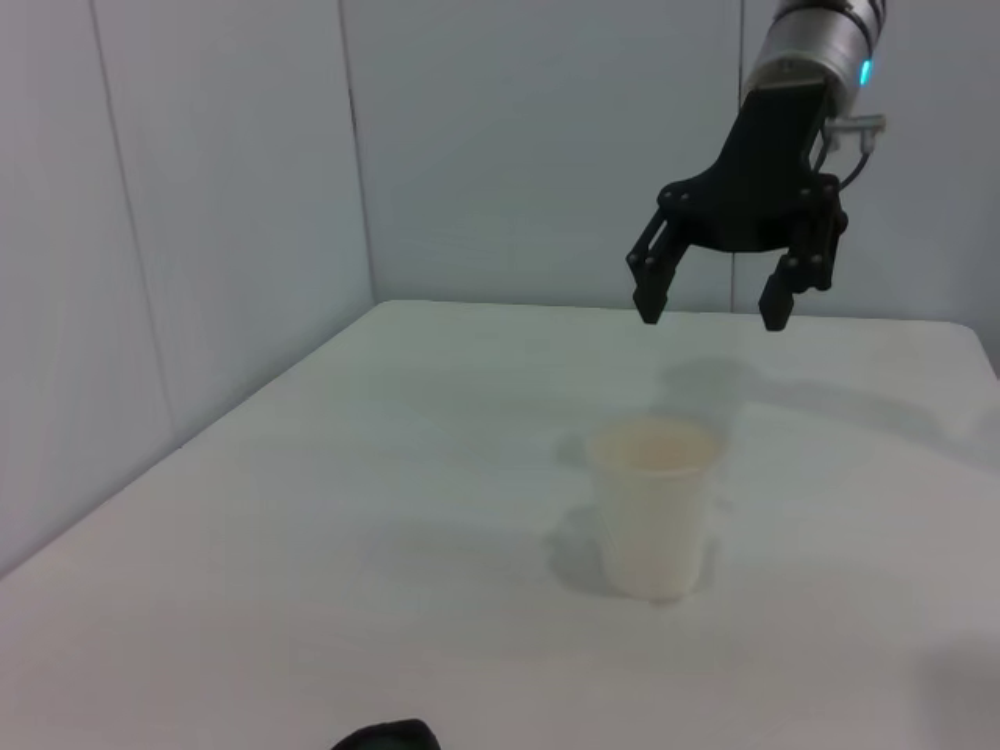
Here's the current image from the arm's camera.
Question: What width must the gripper clear to close on the cup seen at <657, 507>?
Answer: 61 mm.

Question: From end to end, how long is the cup seen at <657, 507>?
Answer: 97 mm.

